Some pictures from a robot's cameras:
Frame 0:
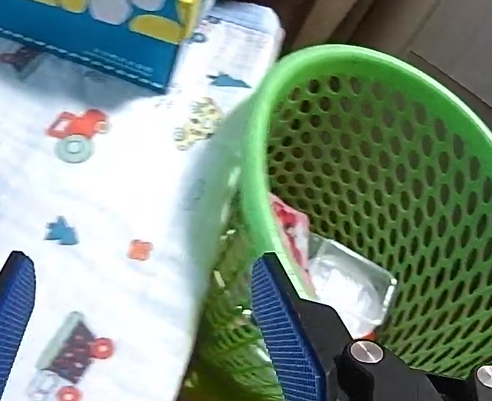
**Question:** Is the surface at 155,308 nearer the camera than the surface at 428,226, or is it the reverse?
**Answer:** the surface at 155,308

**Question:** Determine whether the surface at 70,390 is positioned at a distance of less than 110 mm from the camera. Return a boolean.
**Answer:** false

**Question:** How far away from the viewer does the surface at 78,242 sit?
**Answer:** 234 mm

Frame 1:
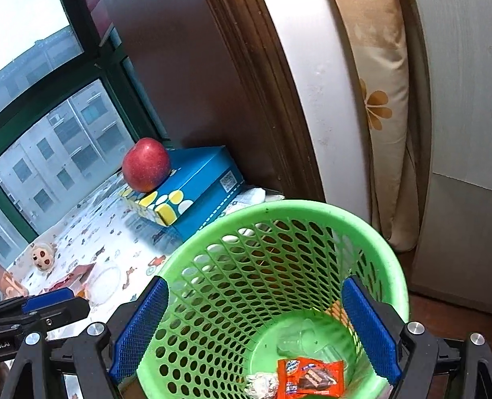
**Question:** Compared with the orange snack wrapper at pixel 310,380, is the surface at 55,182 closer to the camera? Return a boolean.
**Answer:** false

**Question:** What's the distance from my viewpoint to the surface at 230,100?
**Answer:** 334 mm

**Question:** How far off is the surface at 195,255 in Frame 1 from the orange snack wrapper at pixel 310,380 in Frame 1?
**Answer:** 241 mm

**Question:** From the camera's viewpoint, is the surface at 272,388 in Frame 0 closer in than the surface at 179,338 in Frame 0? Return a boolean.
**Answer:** false

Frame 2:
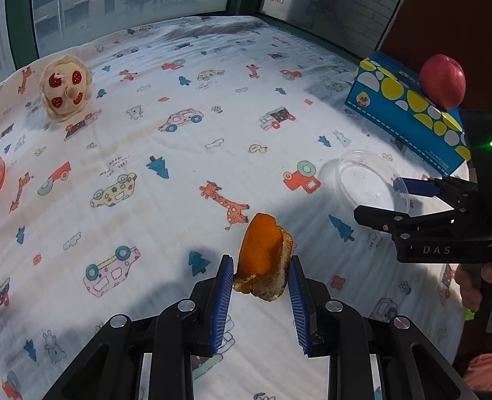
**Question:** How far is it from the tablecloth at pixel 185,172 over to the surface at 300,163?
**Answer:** 117 mm

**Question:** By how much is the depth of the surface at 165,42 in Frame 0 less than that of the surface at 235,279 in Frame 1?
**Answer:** 81 mm

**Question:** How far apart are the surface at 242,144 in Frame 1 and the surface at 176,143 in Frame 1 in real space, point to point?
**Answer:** 225 mm

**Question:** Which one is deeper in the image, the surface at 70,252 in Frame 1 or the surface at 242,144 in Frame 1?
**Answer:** the surface at 70,252 in Frame 1

